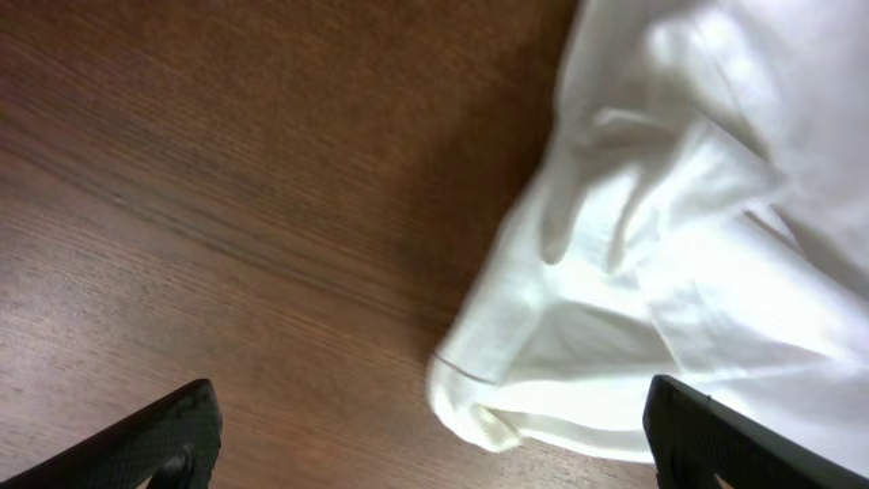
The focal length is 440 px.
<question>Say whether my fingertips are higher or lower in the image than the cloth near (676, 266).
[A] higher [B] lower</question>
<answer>[B]</answer>
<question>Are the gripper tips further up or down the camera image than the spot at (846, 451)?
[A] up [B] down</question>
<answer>[A]</answer>
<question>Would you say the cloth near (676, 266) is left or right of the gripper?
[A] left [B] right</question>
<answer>[B]</answer>
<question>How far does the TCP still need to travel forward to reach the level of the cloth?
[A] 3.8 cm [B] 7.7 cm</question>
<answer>[B]</answer>
